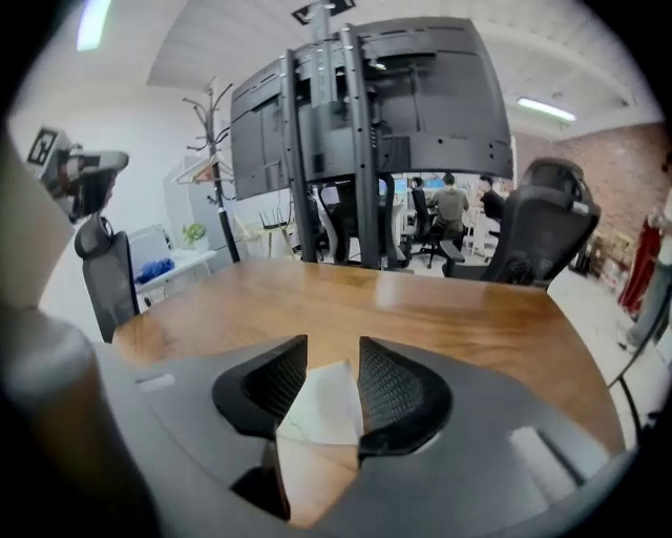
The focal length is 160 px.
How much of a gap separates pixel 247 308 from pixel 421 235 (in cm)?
215.1

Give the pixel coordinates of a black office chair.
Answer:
(541, 226)

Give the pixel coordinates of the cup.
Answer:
(320, 412)

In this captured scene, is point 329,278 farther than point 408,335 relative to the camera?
Yes

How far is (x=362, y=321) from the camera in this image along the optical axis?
9.75 inches

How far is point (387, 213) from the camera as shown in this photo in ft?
2.79

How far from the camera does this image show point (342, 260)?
1.17m

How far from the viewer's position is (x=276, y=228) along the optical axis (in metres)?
1.75

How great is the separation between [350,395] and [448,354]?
0.13 metres

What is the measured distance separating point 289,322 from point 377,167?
18.59 inches

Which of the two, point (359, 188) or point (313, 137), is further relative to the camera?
point (313, 137)

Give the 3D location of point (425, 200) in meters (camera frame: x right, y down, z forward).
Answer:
(1.178, -0.845, 1.833)

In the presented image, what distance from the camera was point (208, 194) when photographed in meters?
1.05

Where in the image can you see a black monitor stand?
(358, 115)

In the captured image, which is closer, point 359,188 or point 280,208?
point 359,188

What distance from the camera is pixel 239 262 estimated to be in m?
0.61

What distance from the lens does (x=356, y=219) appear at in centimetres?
102.1

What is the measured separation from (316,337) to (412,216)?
3.09m

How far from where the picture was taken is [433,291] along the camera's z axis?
0.29 m

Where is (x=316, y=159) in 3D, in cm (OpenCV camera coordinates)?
(-6.5, -34.9, 46.6)
